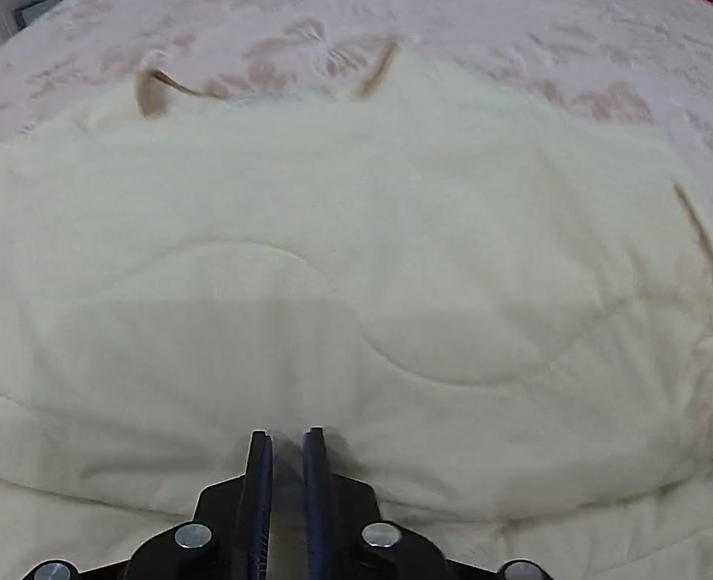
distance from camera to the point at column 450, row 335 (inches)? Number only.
5.1

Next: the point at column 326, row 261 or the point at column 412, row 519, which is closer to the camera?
point at column 412, row 519

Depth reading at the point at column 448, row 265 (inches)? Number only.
5.5

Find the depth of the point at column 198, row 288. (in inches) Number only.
5.3

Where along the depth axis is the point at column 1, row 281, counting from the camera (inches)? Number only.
5.6

